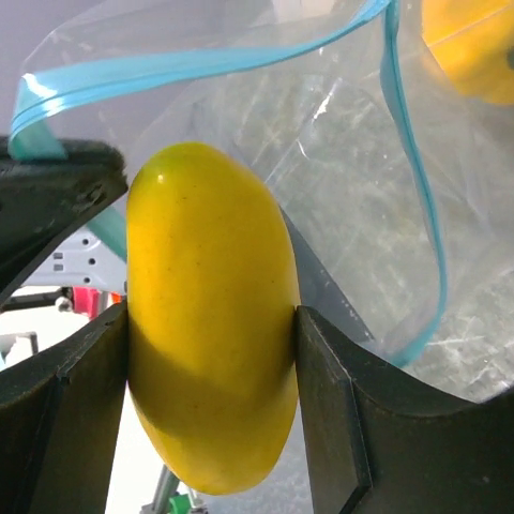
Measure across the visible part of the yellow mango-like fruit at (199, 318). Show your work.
True size ~ 4.6 cm
Edge pixels: (130, 319), (292, 317)
Apparent size = sqrt((292 - 130)**2 + (319 - 317)**2) = 162 px
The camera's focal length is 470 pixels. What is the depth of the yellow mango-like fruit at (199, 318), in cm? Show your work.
Depth = focal length * true size / apparent size = 470 * 4.6 / 162 = 13.3 cm
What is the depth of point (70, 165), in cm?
13.2
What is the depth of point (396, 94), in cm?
31.6
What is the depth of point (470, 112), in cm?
28.0
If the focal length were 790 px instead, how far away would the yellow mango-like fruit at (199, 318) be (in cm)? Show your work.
Depth = focal length * true size / apparent size = 790 * 4.6 / 162 = 22.4 cm
